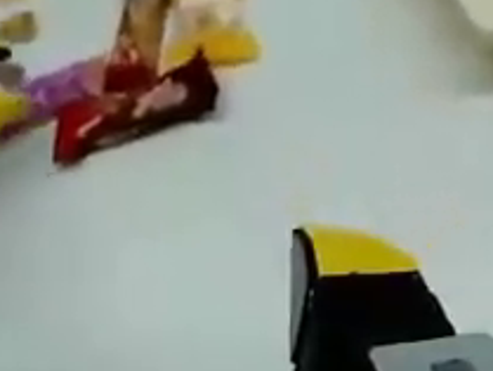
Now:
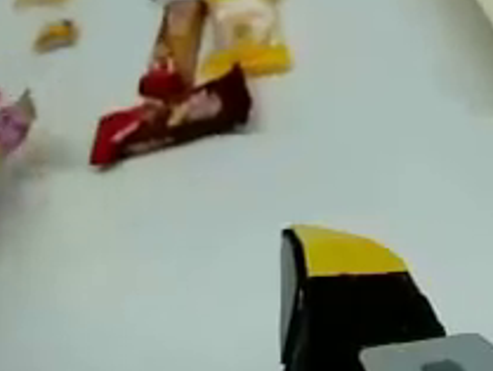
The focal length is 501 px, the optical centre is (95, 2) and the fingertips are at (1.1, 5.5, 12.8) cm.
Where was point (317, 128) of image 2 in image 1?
[284, 115]
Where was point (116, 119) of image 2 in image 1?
[80, 113]
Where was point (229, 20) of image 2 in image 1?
[192, 9]
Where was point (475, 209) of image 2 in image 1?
[451, 191]
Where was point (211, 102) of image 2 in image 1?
[176, 91]
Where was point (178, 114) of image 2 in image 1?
[142, 105]
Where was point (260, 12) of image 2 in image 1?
[224, 2]
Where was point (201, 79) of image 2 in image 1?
[165, 67]
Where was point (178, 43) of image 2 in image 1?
[140, 33]
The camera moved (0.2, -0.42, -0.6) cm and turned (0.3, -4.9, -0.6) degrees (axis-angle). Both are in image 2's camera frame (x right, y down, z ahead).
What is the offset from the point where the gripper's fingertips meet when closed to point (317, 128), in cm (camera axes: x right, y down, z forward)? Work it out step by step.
Same point in image 1: (284, 115)
Lens distortion: too large to triangulate
Estimated depth ≈ 21.6 cm
Right of the camera ≈ 10.5 cm
Down from the camera ≈ 6.0 cm
From the fingertips = (right, down, depth) - fingertips = (10.5, 6.0, 21.6) - (1.1, 5.5, 12.8) = (9.4, 0.5, 8.8) cm
Would the fingertips close on that exact spot? no
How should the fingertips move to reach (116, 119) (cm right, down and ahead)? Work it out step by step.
Same point in image 1: (80, 113)
Lens distortion: small
Without the rotation = (80, 113) rotated by (-0.3, 4.9, 0.6) degrees = (122, 116)
Disparity in x = 122 - 116 = 6 px, too small to triangulate
Estimated depth ≈ 28.0 cm
Right of the camera ≈ 1.2 cm
Down from the camera ≈ 6.7 cm
From the fingertips = (right, down, depth) - fingertips = (1.2, 6.7, 28.0) - (1.1, 5.5, 12.8) = (0.1, 1.2, 15.2) cm
Would the fingertips close on that exact spot? no
